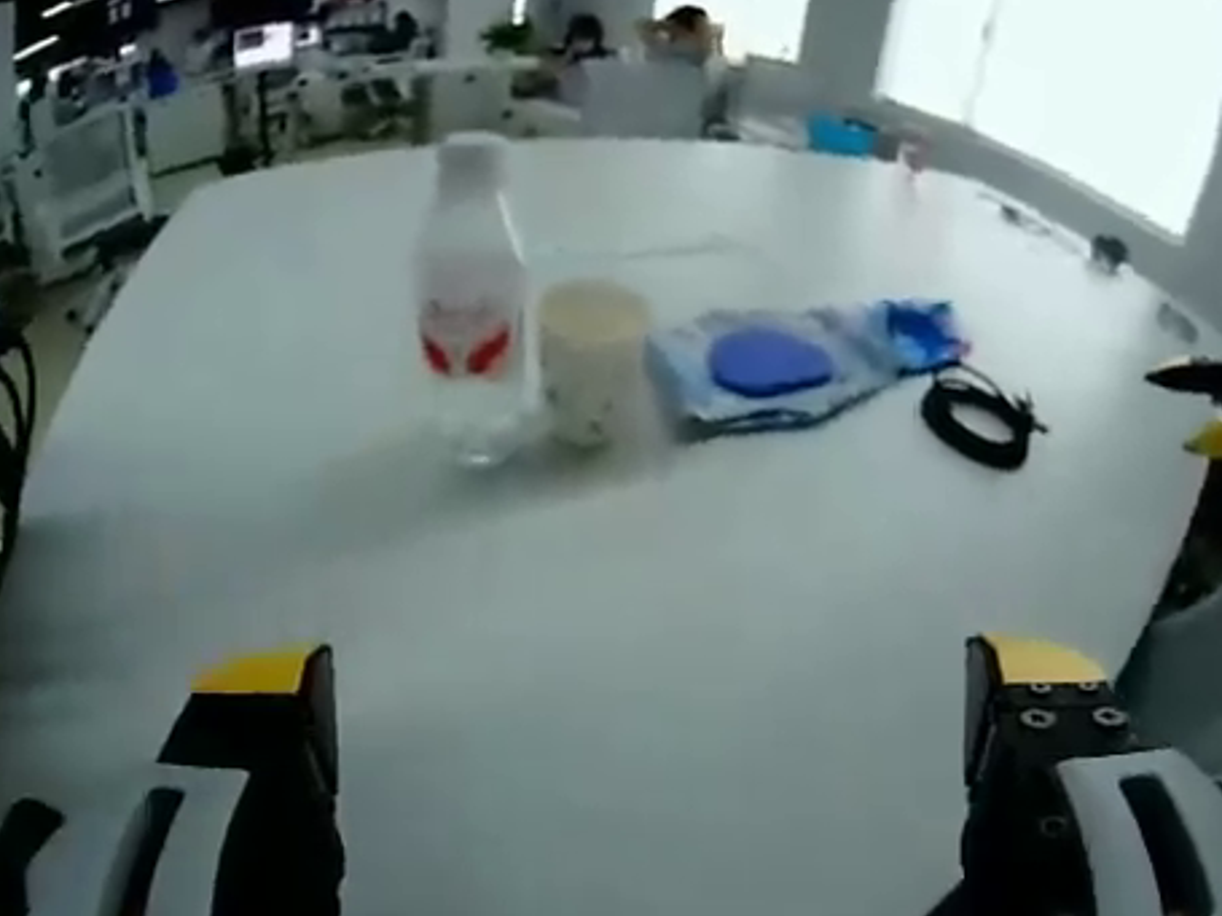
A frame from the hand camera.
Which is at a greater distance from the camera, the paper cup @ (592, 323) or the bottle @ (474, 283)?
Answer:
The paper cup.
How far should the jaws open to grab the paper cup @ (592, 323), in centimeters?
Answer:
5.5 cm.
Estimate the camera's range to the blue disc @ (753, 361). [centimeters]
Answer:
42.0 cm.
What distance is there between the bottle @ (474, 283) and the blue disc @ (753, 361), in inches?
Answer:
9.3 in.
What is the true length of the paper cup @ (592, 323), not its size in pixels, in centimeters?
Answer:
9.9 cm.
